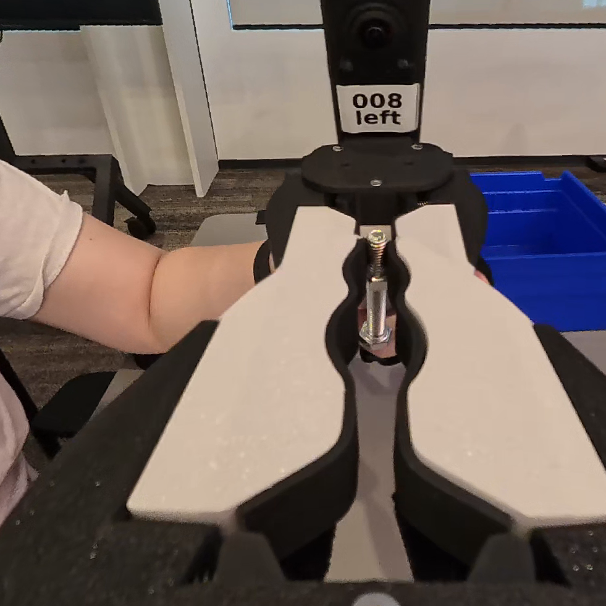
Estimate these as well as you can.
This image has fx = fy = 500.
Input: What's the camera depth reading for the point at (509,78) in metres? Round it. Return JSON.
Output: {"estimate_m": 2.6}
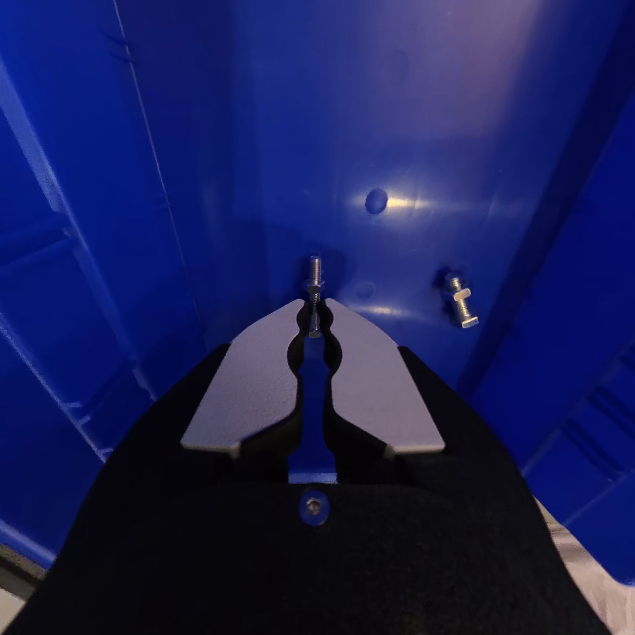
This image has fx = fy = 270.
Input: What's the camera depth reading for the point at (121,299) in metres? Round it. Return JSON.
Output: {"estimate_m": 0.1}
